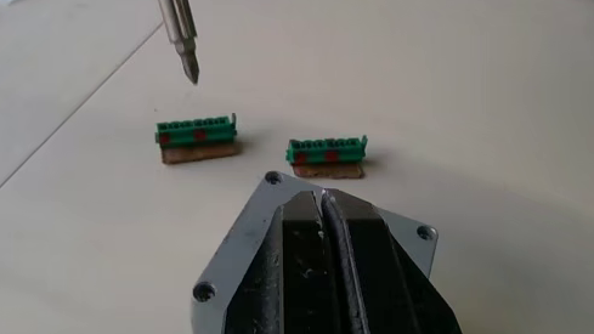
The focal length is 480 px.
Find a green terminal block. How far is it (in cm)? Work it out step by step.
Pixel: (323, 149)
Edge pixels: (286, 153), (364, 149)
Size in the image = √((364 − 286)² + (153 − 149)²) = 78 px
Real size ≈ 4.8 cm
Depth = focal length × real size ÷ size in the image = 480 × 4.8 ÷ 78 = 29.5 cm
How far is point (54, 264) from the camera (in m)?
0.23
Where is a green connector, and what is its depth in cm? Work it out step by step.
Pixel: (199, 131)
Edge pixels: (155, 137), (235, 127)
Size in the image = √((235 − 155)² + (137 − 127)²) = 81 px
Real size ≈ 4.7 cm
Depth = focal length × real size ÷ size in the image = 480 × 4.7 ÷ 81 = 27.9 cm
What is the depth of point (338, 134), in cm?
31.8
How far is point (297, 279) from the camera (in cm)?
6.5
